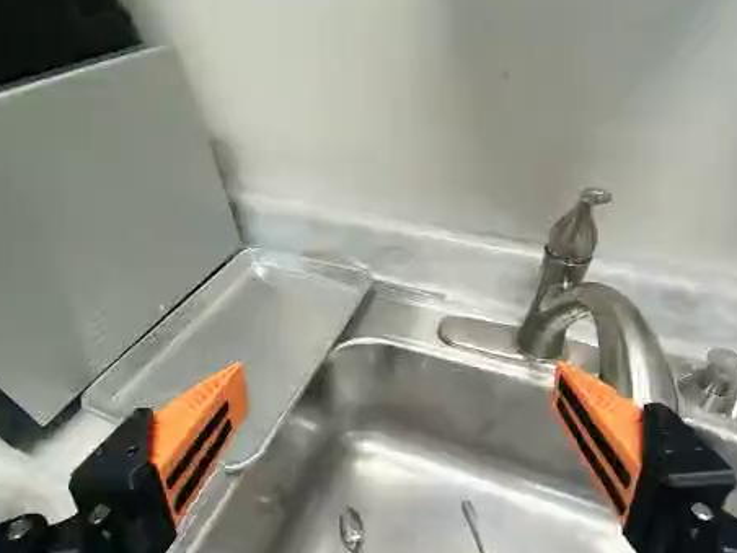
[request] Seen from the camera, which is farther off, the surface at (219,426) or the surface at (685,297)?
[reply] surface at (685,297)
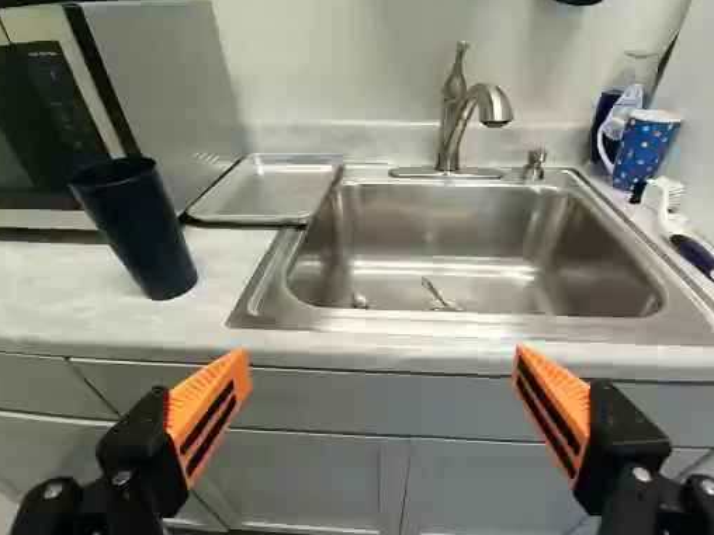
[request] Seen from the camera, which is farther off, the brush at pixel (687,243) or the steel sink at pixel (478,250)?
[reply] steel sink
